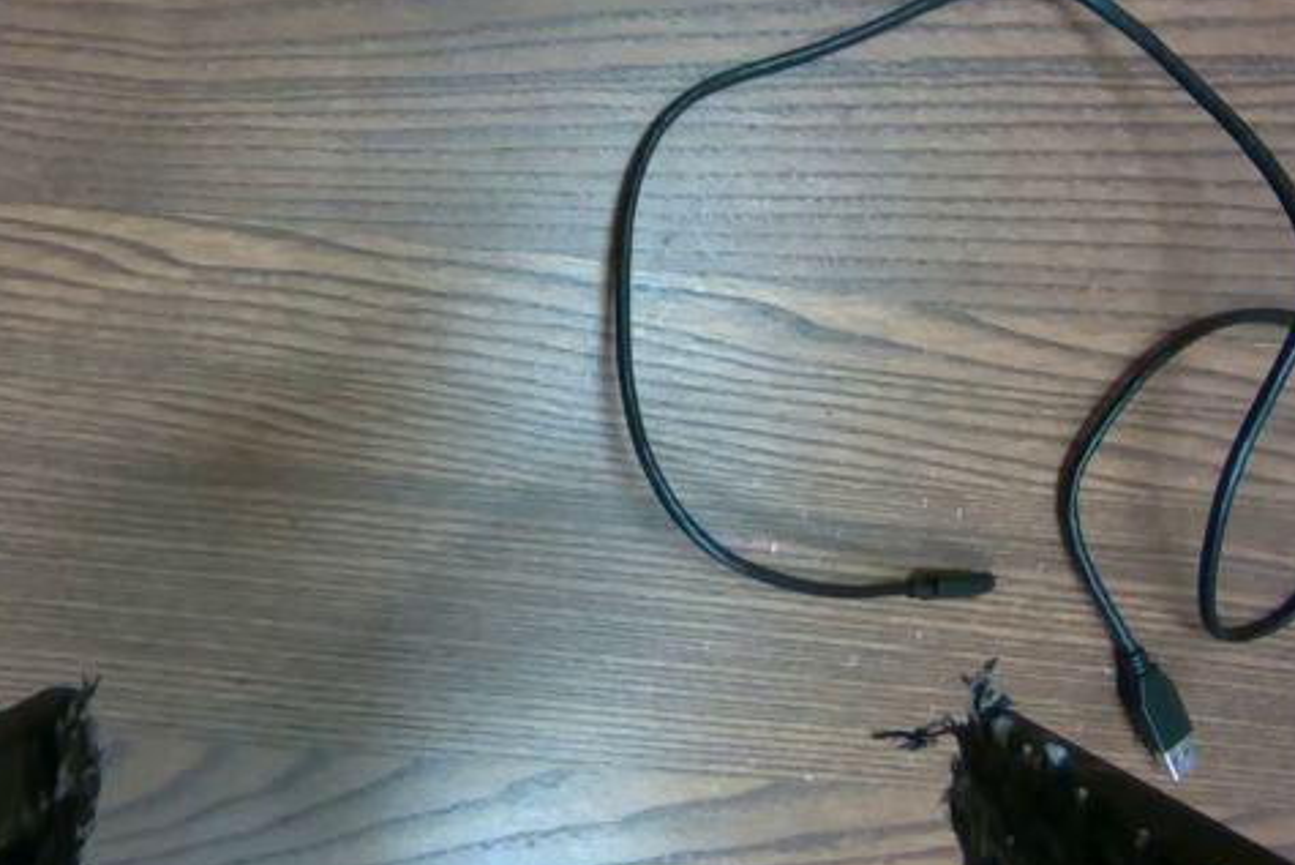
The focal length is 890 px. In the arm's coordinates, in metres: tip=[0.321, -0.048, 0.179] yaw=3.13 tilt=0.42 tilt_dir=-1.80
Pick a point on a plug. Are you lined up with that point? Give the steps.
Plug: pixel (1149, 694)
Where the gripper would land: (475, 511)
Error right in the picture ≈ 0.232 m
Error up in the picture ≈ -0.064 m
Picture right, in the arm's axes = (cos(yaw), sin(yaw)) = (cos(3.13), sin(3.13)) = (-1.000, 0.012)
Picture up, in the arm's axes = (-sin(yaw), cos(yaw)) = (-0.012, -1.000)
Move = error right × picture right + error up × picture up = 0.232 × (-1.000, 0.012) + (-0.064) × (-0.012, -1.000) = (-0.231, 0.067) m
New position = tip + move = (0.321, -0.048) + (-0.231, 0.067) = (0.090, 0.019) m
Distance to move = √((-0.231)² + 0.067²) = 0.241 m
Lined up (within 0.02 m)? 0.241 ≥ 0.02, so no
